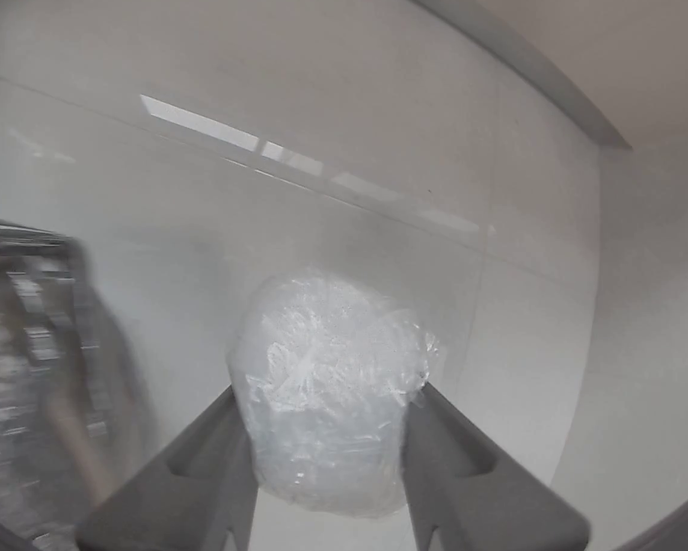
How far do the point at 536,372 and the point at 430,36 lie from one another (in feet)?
2.38

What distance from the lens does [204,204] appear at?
0.35 m

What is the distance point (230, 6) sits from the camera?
334 mm

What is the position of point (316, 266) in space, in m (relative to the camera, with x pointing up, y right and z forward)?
(0.011, -0.037, 0.416)

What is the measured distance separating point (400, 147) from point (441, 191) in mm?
101

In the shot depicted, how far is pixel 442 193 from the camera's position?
0.49 metres

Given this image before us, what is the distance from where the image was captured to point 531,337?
60.6 cm

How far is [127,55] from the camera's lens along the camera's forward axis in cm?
28.8

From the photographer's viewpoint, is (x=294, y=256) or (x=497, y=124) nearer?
(x=294, y=256)

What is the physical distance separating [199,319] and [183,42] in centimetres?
37.6

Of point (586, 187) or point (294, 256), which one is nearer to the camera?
point (294, 256)

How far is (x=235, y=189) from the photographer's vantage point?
1.203 feet

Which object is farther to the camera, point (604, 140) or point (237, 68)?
point (604, 140)

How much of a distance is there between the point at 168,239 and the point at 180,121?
153 millimetres

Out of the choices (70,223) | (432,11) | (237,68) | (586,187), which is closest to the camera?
(70,223)

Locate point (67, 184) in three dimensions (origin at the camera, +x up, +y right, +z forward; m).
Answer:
(0.093, -0.336, 0.283)

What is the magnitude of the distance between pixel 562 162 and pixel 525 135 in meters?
0.16

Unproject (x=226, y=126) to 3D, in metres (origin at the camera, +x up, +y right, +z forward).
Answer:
(0.188, -0.153, 0.354)

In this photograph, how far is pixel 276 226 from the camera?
0.39 m

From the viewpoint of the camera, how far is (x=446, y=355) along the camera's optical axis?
512mm

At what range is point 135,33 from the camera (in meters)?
0.29

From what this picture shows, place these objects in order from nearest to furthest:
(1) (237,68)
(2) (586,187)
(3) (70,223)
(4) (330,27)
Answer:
1. (3) (70,223)
2. (1) (237,68)
3. (4) (330,27)
4. (2) (586,187)

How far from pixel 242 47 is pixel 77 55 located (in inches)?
9.46
